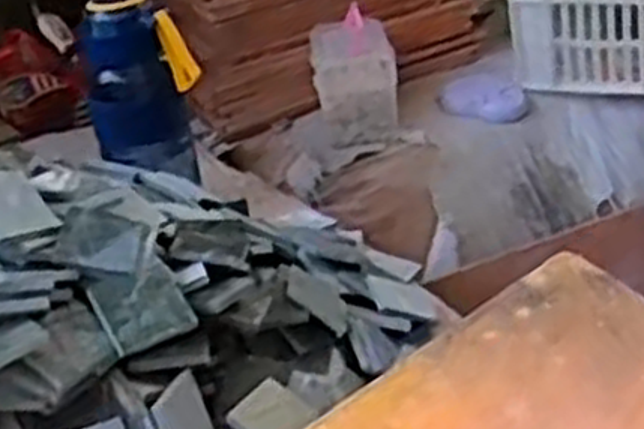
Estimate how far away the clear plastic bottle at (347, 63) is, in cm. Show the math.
Endpoints: (354, 2), (380, 136)
Actual span ~ 15.3 cm
Span in the image = sqrt((380 - 354)**2 + (136 - 2)**2) = 136 px
Focal length ~ 1090 px
Depth = focal length * actual span / span in the image = 1090 * 15.3 / 136 = 122.6 cm
